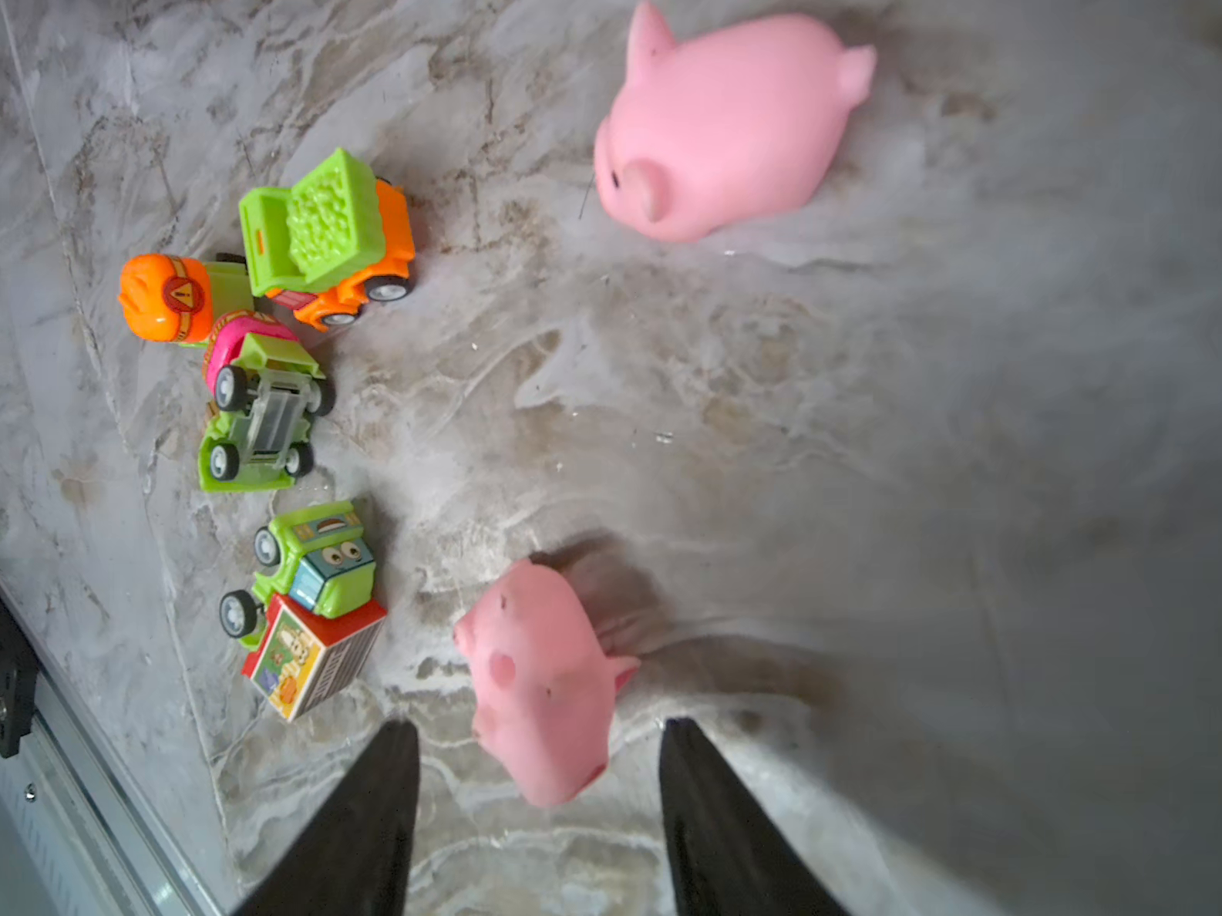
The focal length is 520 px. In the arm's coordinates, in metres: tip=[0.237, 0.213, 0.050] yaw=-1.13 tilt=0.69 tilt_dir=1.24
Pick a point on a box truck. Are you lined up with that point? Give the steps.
Box truck: pixel (308, 601)
Going straight down, the gripper lands at: (571, 719)
Error right in the image ≈ -0.083 m
Error up in the image ≈ 0.012 m
Image right, in the arm's axes = (cos(yaw), sin(yaw)) = (cos(-1.13), sin(-1.13)) = (0.427, -0.904)
Image up, in the arm's axes = (-sin(yaw), cos(yaw)) = (0.904, 0.427)
Move = error right * image right + error up * image up = -0.083 * (0.427, -0.904) + 0.012 * (0.904, 0.427) = (-0.025, 0.080) m
Goal = tip + move = (0.237, 0.213) + (-0.025, 0.080) = (0.212, 0.293) m
Distance to move = sqrt((-0.025)^2 + 0.080^2) = 0.084 m
Lined up (within 0.02 m)? 0.084 >= 0.02, so no
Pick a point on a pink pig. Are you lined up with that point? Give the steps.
Pink pig: pixel (537, 664)
Going straight down, the gripper lands at: (571, 719)
Error right in the image ≈ -0.007 m
Error up in the image ≈ 0.010 m
Image right, in the arm's axes = (cos(yaw), sin(yaw)) = (cos(-1.13), sin(-1.13)) = (0.427, -0.904)
Image up, in the arm's axes = (-sin(yaw), cos(yaw)) = (0.904, 0.427)
Move = error right * image right + error up * image up = -0.007 * (0.427, -0.904) + 0.010 * (0.904, 0.427) = (0.006, 0.011) m
Goal = tip + move = (0.237, 0.213) + (0.006, 0.011) = (0.243, 0.224) m
Distance to move = sqrt(0.006^2 + 0.011^2) = 0.013 m
Lined up (within 0.02 m)? 0.013 < 0.02, so yes
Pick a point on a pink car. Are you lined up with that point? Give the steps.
Pink car: pixel (260, 400)
Going straight down, the gripper lands at: (571, 719)
Error right in the image ≈ -0.106 m
Error up in the image ≈ 0.064 m
Image right, in the arm's axes = (cos(yaw), sin(yaw)) = (cos(-1.13), sin(-1.13)) = (0.427, -0.904)
Image up, in the arm's axes = (-sin(yaw), cos(yaw)) = (0.904, 0.427)
Move = error right * image right + error up * image up = -0.106 * (0.427, -0.904) + 0.064 * (0.904, 0.427) = (0.013, 0.123) m
Goal = tip + move = (0.237, 0.213) + (0.013, 0.123) = (0.250, 0.336) m
Distance to move = sqrt(0.013^2 + 0.123^2) = 0.124 m
Lined up (within 0.02 m)? 0.124 >= 0.02, so no
